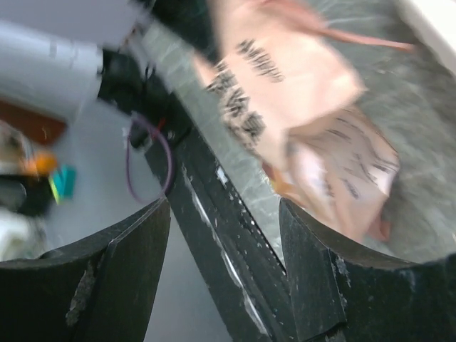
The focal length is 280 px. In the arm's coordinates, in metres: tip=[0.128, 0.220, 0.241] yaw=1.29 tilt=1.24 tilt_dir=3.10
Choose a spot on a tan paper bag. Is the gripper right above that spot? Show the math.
Tan paper bag: at (288, 90)
Going straight down, the gripper lands at: (339, 231)
Offset right in the image ≈ 0.015 m, ignoring height (the point only appears left of the landing spot because of the viewpoint)
Offset up in the image ≈ 0.096 m
Image right, in the arm's axes = (cos(yaw), sin(yaw)) = (cos(1.29), sin(1.29)) = (0.277, 0.961)
Image up, in the arm's axes = (-sin(yaw), cos(yaw)) = (-0.961, 0.277)
Move = offset right × image right + offset up × image up = 0.015 × (0.277, 0.961) + 0.096 × (-0.961, 0.277) = (-0.088, 0.041) m
Goal = tip + move = (0.128, 0.220) + (-0.088, 0.041) = (0.040, 0.261) m
Length of the move = √((-0.088)² + 0.041²) = 0.097 m
Lined up (within 0.02 m)? 0.097 ≥ 0.02, so no
